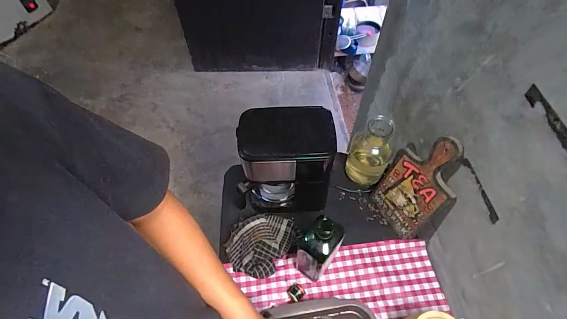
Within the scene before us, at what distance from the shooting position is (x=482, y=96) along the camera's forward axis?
0.53 metres

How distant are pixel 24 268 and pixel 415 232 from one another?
2.440 feet

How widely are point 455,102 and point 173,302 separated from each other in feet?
1.94

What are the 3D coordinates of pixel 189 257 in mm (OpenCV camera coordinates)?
(-128, 134, 430)

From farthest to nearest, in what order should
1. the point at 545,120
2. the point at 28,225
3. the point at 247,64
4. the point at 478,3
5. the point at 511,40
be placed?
the point at 247,64 → the point at 478,3 → the point at 511,40 → the point at 545,120 → the point at 28,225

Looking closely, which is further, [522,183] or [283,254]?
[283,254]

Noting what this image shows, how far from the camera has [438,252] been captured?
0.72m

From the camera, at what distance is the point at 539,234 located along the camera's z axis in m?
0.45

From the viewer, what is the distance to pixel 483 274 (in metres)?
0.57

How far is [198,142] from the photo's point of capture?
1.87 meters

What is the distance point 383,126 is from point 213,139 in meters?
1.32

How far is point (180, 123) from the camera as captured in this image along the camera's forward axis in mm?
1922

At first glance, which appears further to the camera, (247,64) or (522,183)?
(247,64)

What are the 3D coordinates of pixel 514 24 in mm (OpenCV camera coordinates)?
(337, -197, 459)

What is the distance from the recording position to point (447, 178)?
0.64 meters

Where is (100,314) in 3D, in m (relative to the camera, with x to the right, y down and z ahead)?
(-0.126, 0.106, 0.216)

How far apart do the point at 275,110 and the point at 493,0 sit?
417mm

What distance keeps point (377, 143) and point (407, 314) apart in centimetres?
38.3

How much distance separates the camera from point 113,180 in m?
0.29

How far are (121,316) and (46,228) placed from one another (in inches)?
3.40

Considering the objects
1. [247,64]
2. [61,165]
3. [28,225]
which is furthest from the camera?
[247,64]

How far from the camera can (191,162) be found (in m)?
1.74

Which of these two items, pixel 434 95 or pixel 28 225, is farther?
pixel 434 95
